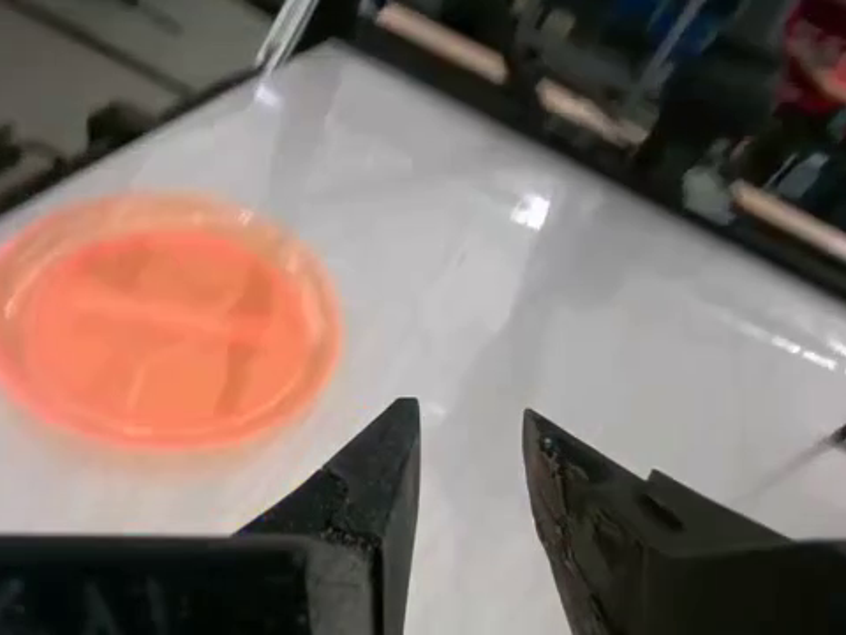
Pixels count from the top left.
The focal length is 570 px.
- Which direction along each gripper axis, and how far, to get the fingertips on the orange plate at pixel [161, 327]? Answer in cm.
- left by 12.8 cm; down by 4.2 cm; forward by 15.2 cm
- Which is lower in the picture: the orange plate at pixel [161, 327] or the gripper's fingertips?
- the gripper's fingertips
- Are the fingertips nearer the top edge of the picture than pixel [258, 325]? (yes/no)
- no
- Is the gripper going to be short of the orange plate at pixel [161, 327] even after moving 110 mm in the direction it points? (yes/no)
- yes
